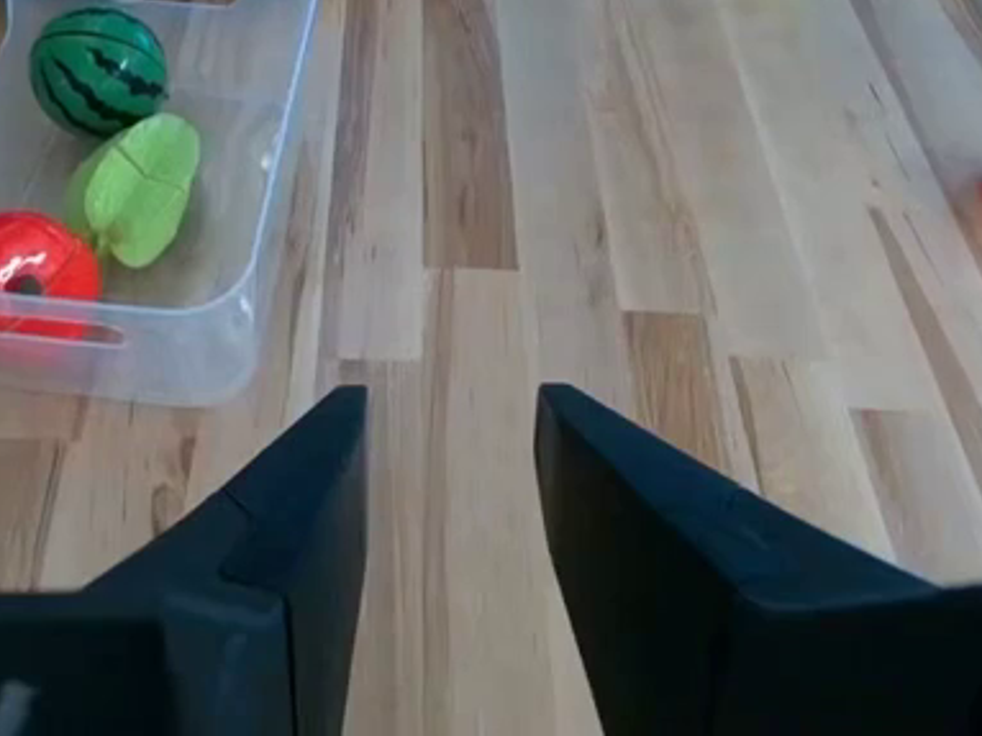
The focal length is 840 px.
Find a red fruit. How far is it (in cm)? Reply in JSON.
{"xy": [14, 252], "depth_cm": 30.0}
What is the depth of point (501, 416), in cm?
33.4
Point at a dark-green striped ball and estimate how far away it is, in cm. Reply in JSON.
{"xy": [98, 67], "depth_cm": 36.1}
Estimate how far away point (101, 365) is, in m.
0.31
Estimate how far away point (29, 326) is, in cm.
29.4
